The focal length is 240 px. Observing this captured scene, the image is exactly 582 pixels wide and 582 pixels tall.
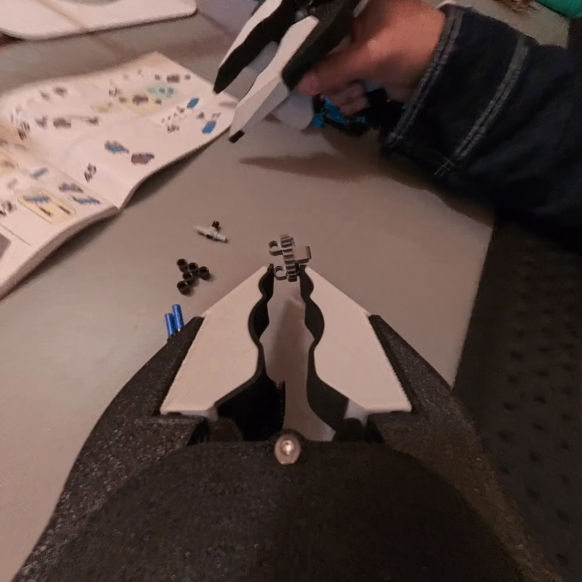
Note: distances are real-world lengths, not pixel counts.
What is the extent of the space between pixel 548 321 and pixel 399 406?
0.25m

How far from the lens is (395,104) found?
0.795ft

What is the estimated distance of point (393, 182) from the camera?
0.907ft

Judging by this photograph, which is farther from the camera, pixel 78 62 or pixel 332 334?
pixel 78 62

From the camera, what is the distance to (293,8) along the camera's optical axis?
203 mm

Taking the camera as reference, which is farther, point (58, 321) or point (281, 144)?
point (281, 144)

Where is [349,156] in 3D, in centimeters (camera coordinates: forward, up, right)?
(27.7, 15.3, 6.7)

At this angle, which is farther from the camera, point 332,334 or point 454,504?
point 332,334

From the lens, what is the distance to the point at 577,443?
0.572ft

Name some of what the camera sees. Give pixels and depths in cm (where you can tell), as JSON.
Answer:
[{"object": "grey table", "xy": [362, 220], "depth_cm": 24.2}, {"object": "booklet", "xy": [78, 142], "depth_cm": 19.1}, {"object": "blue assembly", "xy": [330, 110]}]

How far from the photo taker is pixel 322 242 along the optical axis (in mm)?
221

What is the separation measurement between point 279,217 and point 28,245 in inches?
6.82

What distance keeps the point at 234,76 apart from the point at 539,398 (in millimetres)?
380

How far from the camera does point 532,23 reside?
2.254 feet

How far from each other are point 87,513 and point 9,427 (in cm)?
13.9

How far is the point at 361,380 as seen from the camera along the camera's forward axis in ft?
0.23

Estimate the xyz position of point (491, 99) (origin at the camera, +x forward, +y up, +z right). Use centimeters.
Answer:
(20.5, 16.0, 16.8)

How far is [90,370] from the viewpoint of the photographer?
5.70 inches
